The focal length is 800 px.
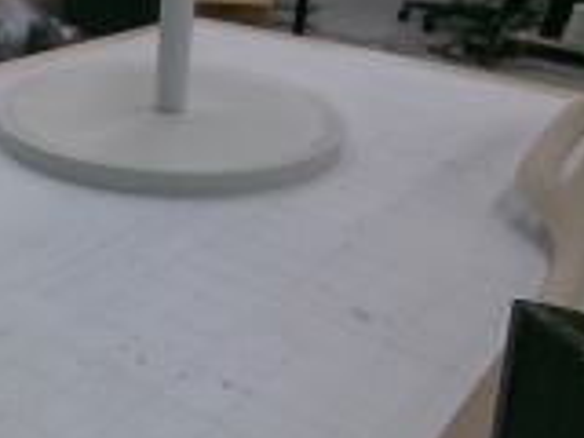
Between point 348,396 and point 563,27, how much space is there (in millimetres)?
3420

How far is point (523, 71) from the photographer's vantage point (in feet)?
10.859

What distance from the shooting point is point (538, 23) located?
3.555 meters

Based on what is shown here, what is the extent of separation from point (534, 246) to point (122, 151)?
202 millimetres

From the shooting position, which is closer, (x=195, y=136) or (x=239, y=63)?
(x=195, y=136)

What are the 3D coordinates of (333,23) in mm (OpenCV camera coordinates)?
(160, -861, 3763)

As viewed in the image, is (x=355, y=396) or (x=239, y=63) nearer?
(x=355, y=396)

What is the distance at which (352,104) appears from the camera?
564mm

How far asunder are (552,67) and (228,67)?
2.962m

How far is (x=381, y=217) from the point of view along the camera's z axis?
1.320ft

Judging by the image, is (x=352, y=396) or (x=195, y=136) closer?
(x=352, y=396)

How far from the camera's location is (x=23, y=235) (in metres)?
0.338

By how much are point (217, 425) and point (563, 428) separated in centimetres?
16.1

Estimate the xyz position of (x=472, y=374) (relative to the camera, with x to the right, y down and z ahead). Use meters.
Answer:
(0.061, 0.054, 0.289)

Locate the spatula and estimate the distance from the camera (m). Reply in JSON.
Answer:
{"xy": [567, 253], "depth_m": 0.371}

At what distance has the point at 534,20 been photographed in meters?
3.593

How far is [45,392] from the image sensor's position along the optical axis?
0.244 m

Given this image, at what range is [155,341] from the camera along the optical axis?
27.9 centimetres
